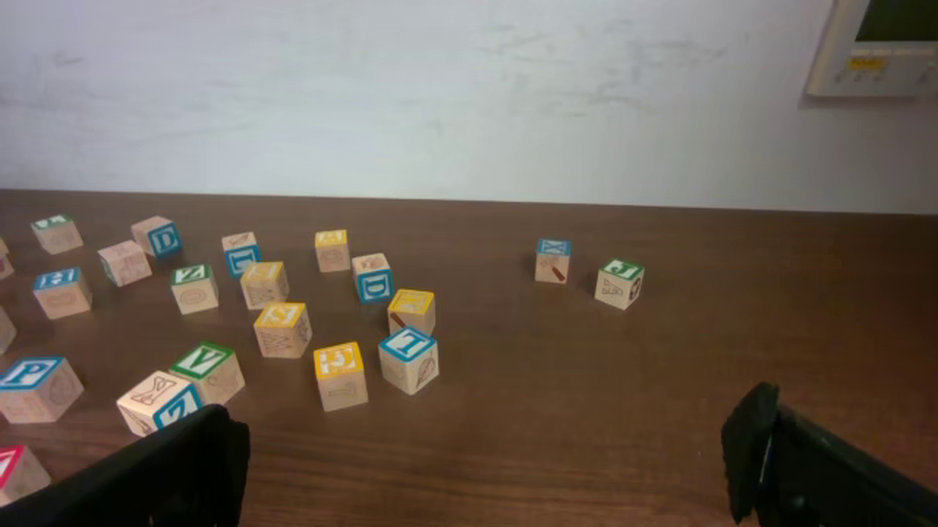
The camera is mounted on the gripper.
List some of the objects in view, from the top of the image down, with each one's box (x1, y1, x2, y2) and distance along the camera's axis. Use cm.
white wall-mounted device: [806, 0, 938, 97]; 49.9 cm
wooden alphabet block: [130, 217, 183, 258]; 50.2 cm
wooden alphabet block: [315, 230, 350, 272]; 47.3 cm
wooden alphabet block: [221, 233, 261, 278]; 46.4 cm
wooden alphabet block: [535, 239, 572, 284]; 45.8 cm
wooden alphabet block: [98, 240, 152, 287]; 45.5 cm
wooden alphabet block: [352, 253, 394, 303]; 42.8 cm
wooden alphabet block: [595, 259, 645, 310]; 42.4 cm
wooden alphabet block: [240, 262, 290, 310]; 41.3 cm
wooden alphabet block: [171, 265, 218, 315]; 41.5 cm
wooden alphabet block: [34, 268, 92, 319]; 40.9 cm
wooden alphabet block: [388, 288, 435, 334]; 37.7 cm
wooden alphabet block: [254, 303, 312, 359]; 35.6 cm
wooden alphabet block: [380, 328, 440, 395]; 32.2 cm
wooden alphabet block: [314, 343, 368, 411]; 31.6 cm
wooden alphabet block: [170, 343, 245, 404]; 31.4 cm
wooden alphabet block: [0, 357, 84, 423]; 29.9 cm
wooden alphabet block: [117, 370, 202, 436]; 28.5 cm

